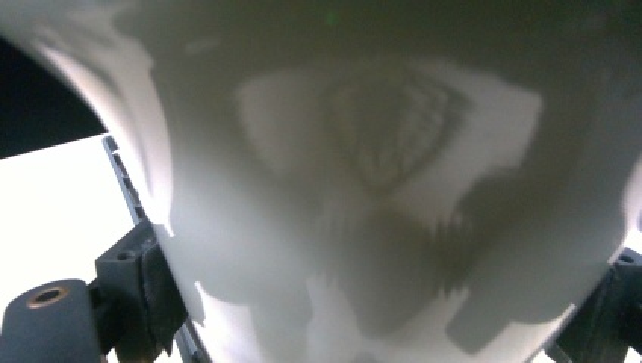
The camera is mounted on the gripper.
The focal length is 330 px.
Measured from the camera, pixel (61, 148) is 37.8 cm away.
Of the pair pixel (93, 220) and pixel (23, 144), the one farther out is pixel (23, 144).
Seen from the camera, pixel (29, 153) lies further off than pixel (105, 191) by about 5.7 cm.
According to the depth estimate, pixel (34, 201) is 30.4 cm from the camera.
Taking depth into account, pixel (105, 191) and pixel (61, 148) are 12.1 cm apart.
